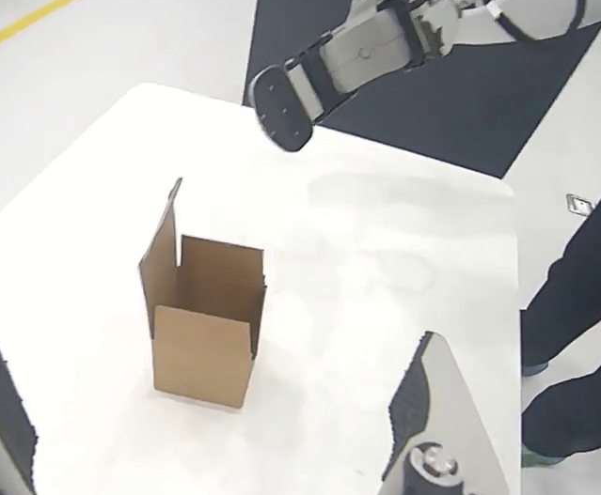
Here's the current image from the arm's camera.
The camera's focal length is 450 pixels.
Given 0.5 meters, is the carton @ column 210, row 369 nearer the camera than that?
Yes.
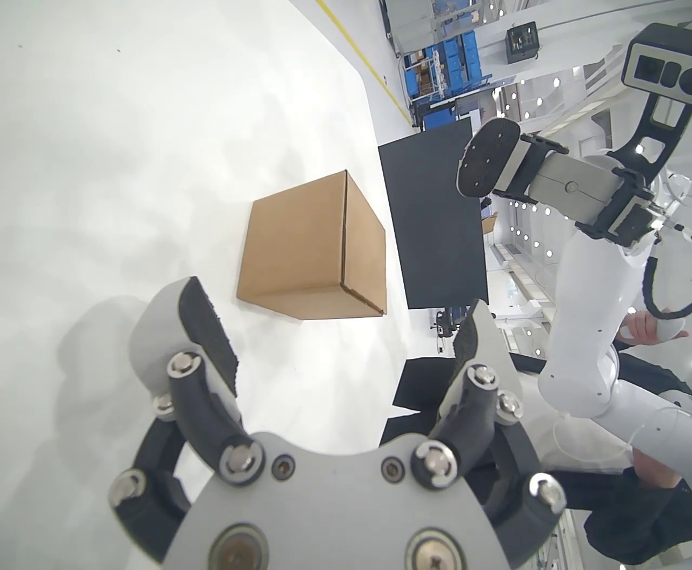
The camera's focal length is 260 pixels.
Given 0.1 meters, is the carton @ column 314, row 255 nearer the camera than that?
No.
